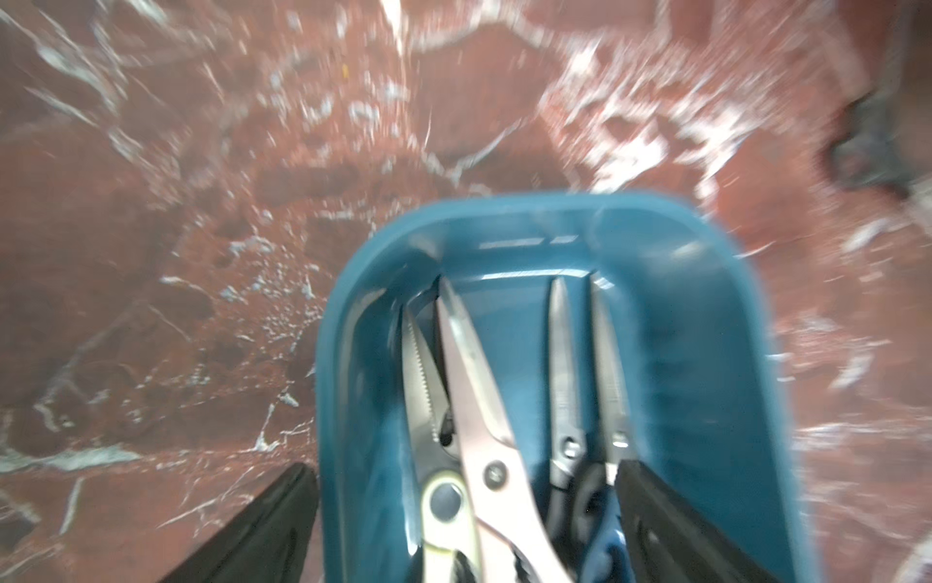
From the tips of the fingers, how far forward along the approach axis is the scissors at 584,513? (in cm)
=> ~3 cm.
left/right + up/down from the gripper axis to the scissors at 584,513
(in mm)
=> Right by 56 mm / down by 70 mm.
